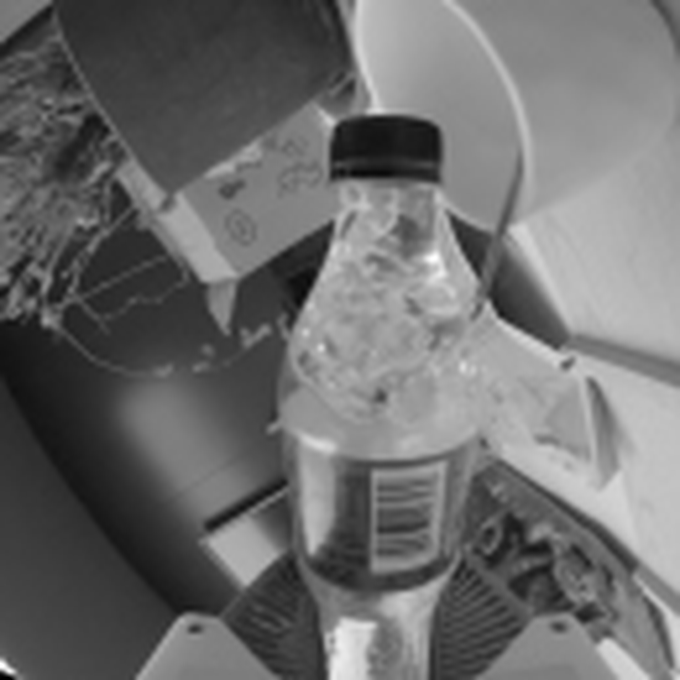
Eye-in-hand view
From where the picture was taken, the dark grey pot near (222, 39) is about two hundred thirty-five millimetres away.
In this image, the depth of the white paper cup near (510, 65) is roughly seventy-nine millimetres.
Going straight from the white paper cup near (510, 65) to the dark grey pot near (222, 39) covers two hundred thirty-two millimetres.
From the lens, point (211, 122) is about two hundred eighty-three millimetres away.
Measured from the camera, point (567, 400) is three hundred forty-two millimetres away.
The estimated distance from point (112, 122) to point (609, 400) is three hundred eighty-five millimetres.
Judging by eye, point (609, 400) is two hundred eighty-five millimetres from the camera.
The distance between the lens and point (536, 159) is ninety-two millimetres.
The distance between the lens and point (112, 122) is two hundred thirty-seven millimetres.
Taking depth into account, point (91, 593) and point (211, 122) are two thousand six hundred thirteen millimetres apart.
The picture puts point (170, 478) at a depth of two thousand three hundred seventy-one millimetres.
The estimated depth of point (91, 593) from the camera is one thousand nine hundred fifty-four millimetres.
